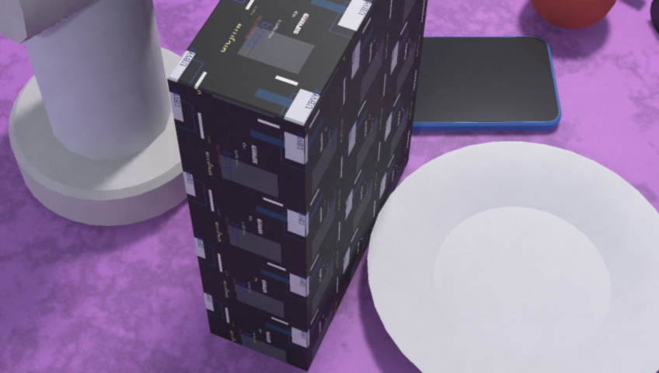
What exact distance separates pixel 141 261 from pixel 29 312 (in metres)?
0.07

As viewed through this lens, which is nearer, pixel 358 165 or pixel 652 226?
pixel 358 165

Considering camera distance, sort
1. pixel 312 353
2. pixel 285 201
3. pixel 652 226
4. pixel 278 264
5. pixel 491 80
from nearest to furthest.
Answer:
1. pixel 285 201
2. pixel 278 264
3. pixel 312 353
4. pixel 652 226
5. pixel 491 80

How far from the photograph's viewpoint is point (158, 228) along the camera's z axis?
644 mm

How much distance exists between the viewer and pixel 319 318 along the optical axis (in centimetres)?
56.9

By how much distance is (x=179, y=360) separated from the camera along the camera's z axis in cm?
59.4

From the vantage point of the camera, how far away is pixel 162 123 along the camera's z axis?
2.084 ft

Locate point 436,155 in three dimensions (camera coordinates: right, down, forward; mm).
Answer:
(67, -20, 677)

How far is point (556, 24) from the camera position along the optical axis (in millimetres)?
723

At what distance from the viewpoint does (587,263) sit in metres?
0.63

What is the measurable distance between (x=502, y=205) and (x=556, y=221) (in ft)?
0.11

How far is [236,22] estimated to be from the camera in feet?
1.45

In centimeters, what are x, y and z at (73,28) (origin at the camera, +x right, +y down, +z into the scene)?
(-12.8, -7.9, 53.9)

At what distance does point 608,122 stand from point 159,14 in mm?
312

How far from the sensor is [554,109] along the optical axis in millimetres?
689

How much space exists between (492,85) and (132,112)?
0.781 feet

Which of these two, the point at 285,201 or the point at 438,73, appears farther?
the point at 438,73
